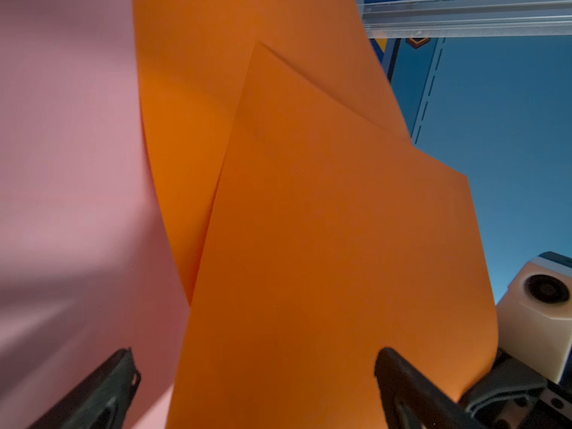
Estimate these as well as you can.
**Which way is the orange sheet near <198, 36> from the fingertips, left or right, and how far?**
left by 2.6 cm

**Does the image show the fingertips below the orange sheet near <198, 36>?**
yes

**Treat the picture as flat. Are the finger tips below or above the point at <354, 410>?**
above

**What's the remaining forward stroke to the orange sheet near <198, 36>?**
7.0 cm

